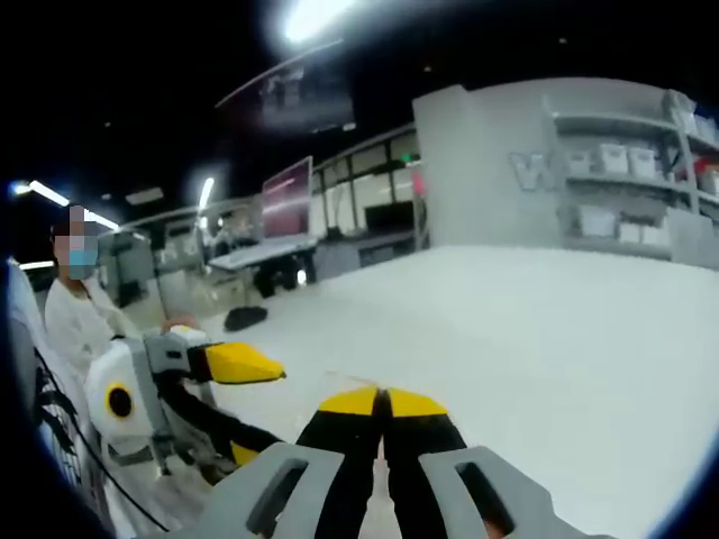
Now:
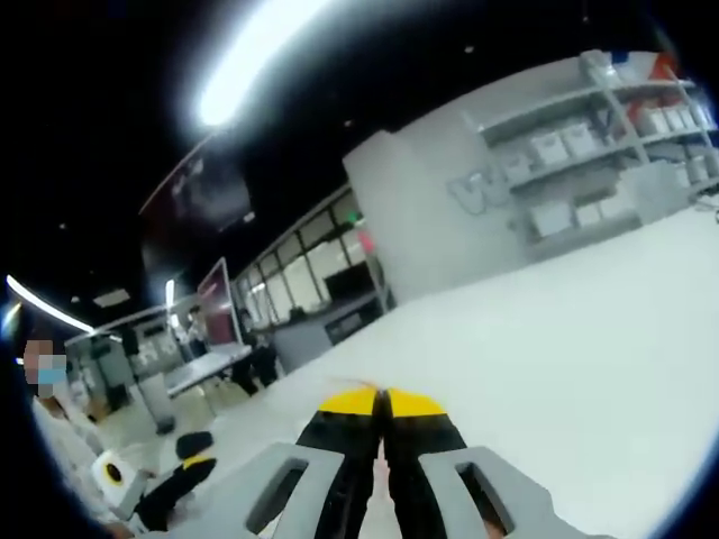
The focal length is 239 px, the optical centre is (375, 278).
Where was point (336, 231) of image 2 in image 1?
[387, 167]
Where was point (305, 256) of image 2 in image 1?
[350, 182]
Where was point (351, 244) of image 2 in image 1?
[400, 182]
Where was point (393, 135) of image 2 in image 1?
[468, 93]
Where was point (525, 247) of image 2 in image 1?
[565, 237]
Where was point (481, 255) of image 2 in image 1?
[521, 230]
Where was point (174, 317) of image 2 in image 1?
[204, 220]
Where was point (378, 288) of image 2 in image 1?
[417, 229]
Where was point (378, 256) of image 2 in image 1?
[425, 200]
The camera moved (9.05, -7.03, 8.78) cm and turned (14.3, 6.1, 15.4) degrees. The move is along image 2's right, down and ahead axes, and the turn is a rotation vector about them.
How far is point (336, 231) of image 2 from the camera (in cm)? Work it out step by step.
Same point in image 1: (387, 167)
Lens distortion: too large to triangulate
Depth: about 402.0 cm
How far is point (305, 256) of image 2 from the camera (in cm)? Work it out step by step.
Same point in image 1: (350, 182)
Lens distortion: small
Without the rotation = (350, 182) rotated by (-14.3, -6.1, -15.4) degrees = (310, 257)
Shift in x = 310 - 305 = 5 px, too small to triangulate
Depth: about 447.5 cm
